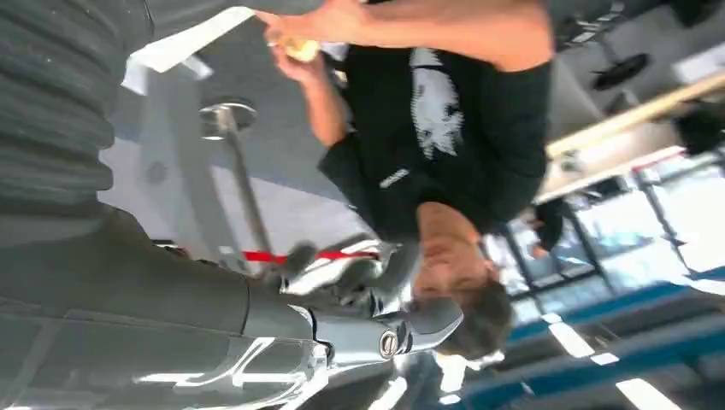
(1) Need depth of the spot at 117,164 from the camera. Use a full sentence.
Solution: Looking through the camera, the spot at 117,164 is about 217.4 centimeters away.
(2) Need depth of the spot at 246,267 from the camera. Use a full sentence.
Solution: Looking through the camera, the spot at 246,267 is about 141.3 centimeters away.
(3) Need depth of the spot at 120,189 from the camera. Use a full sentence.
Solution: Looking through the camera, the spot at 120,189 is about 244.6 centimeters away.
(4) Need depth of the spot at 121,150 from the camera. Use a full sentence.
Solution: Looking through the camera, the spot at 121,150 is about 206.0 centimeters away.
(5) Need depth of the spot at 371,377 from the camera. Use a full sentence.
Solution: Looking through the camera, the spot at 371,377 is about 485.9 centimeters away.
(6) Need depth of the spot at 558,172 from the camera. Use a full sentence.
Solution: Looking through the camera, the spot at 558,172 is about 275.8 centimeters away.
